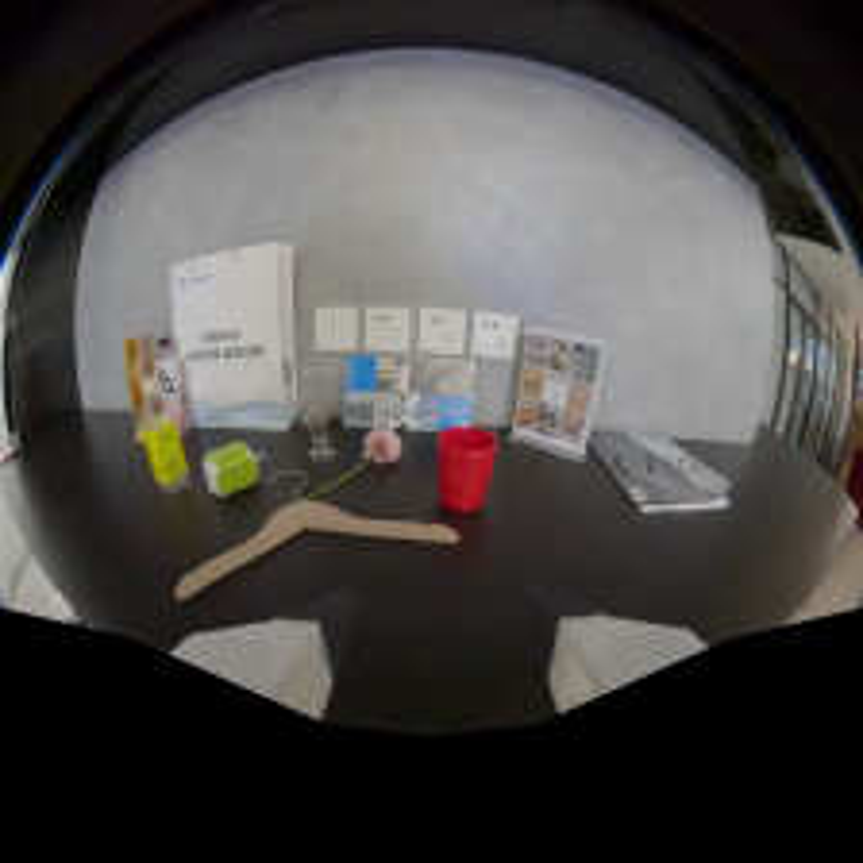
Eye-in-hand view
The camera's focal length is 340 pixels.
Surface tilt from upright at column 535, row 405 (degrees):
4
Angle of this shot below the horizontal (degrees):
23
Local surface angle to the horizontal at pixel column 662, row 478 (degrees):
1
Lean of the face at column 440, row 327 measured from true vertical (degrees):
1
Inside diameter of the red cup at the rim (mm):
60
